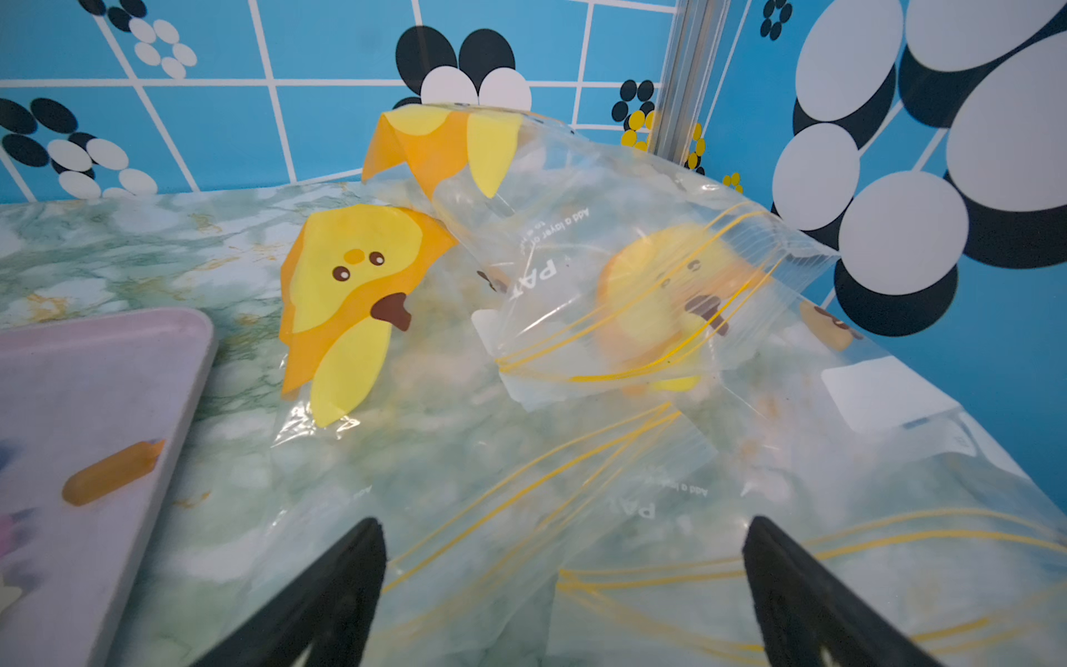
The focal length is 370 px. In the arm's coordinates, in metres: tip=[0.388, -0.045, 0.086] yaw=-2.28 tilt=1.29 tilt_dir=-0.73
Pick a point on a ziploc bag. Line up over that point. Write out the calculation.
Ziploc bag: pixel (953, 538)
Going straight down, the gripper lands at: (540, 613)
Offset right in the picture ~ 0.197 m
Offset up in the picture ~ 0.032 m
Picture right, in the arm's axes = (cos(yaw), sin(yaw)) = (cos(-2.28), sin(-2.28)) = (-0.651, -0.759)
Picture up, in the arm's axes = (-sin(yaw), cos(yaw)) = (0.759, -0.651)
Move = offset right * picture right + offset up * picture up = 0.197 * (-0.651, -0.759) + 0.032 * (0.759, -0.651) = (-0.104, -0.170) m
Target = tip + move = (0.388, -0.045) + (-0.104, -0.170) = (0.284, -0.215) m
Distance to move = sqrt((-0.104)**2 + (-0.170)**2) = 0.199 m
Already lined up (within 0.02 m)? 0.199 >= 0.02, so no
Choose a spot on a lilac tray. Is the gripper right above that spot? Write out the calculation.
Lilac tray: pixel (120, 378)
Going straight down, the gripper lands at: (540, 613)
Offset right in the picture ~ -0.219 m
Offset up in the picture ~ 0.083 m
Picture right, in the arm's axes = (cos(yaw), sin(yaw)) = (cos(-2.28), sin(-2.28)) = (-0.651, -0.759)
Picture up, in the arm's axes = (-sin(yaw), cos(yaw)) = (0.759, -0.651)
Move = offset right * picture right + offset up * picture up = -0.219 * (-0.651, -0.759) + 0.083 * (0.759, -0.651) = (0.206, 0.112) m
Target = tip + move = (0.388, -0.045) + (0.206, 0.112) = (0.594, 0.067) m
Distance to move = sqrt(0.206**2 + 0.112**2) = 0.234 m
Lined up (within 0.02 m)? 0.234 >= 0.02, so no
